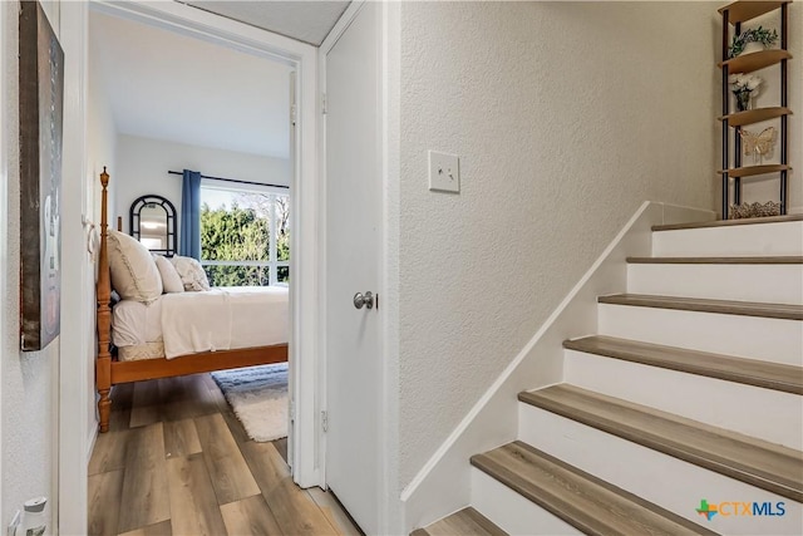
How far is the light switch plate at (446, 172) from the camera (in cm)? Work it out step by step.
Edges: (443, 152), (443, 192)
True size ≈ 13.9 cm
Apparent size = 192 − 152 = 40 px
Focal length ≈ 380 px
Depth = focal length × true size / apparent size = 380 × 13.9 / 40 = 132.1 cm
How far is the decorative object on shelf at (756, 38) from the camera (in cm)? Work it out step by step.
Edges: (728, 48), (778, 34)
True size ≈ 30.6 cm
Apparent size = √((778 − 728)² + (48 − 34)²) = 52 px
Depth = focal length × true size / apparent size = 380 × 30.6 / 52 = 223.6 cm
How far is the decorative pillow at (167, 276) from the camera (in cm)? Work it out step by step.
Edges: (162, 256), (173, 293)
True size ≈ 29.7 cm
Apparent size = √((173 − 162)² + (293 − 256)²) = 39 px
Depth = focal length × true size / apparent size = 380 × 29.7 / 39 = 289.4 cm
